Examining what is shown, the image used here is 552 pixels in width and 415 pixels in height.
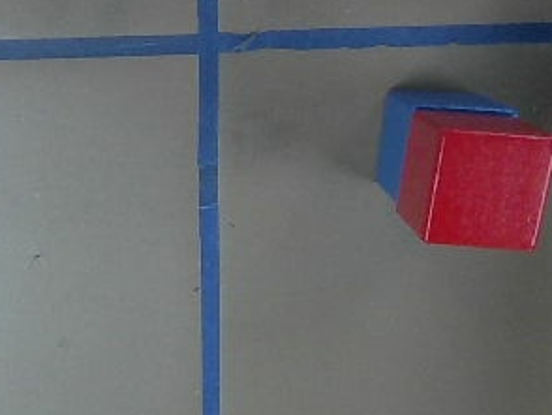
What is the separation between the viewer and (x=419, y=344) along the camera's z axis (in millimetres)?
497

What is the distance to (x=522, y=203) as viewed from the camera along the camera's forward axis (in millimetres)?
378

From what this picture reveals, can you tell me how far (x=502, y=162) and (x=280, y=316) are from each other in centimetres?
16.3

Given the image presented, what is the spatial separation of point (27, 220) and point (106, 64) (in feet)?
0.30

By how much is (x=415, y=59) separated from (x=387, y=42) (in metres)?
0.02

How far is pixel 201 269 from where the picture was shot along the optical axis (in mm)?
471

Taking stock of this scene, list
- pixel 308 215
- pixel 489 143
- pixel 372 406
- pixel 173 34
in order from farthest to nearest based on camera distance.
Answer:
1. pixel 372 406
2. pixel 308 215
3. pixel 173 34
4. pixel 489 143

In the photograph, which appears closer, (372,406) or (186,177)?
(186,177)

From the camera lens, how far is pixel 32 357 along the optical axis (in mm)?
473

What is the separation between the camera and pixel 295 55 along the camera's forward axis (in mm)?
446

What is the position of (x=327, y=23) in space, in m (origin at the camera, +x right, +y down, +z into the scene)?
(0.025, -0.092, 0.445)

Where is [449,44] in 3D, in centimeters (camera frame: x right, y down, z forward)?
(8.6, -8.2, 45.4)

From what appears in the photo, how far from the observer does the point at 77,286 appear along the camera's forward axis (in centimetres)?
46.5

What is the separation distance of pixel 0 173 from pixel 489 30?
259 mm

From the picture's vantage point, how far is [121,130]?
0.45 meters

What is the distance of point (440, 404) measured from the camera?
1.666 feet

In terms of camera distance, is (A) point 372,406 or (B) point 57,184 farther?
(A) point 372,406

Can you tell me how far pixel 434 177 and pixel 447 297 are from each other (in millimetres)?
137

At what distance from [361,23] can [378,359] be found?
0.607 feet

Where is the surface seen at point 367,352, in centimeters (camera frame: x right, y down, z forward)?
(5.1, 8.1, 49.4)

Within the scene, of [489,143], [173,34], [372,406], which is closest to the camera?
[489,143]

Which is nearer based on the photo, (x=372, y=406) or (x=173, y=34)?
(x=173, y=34)

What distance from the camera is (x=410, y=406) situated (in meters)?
0.51
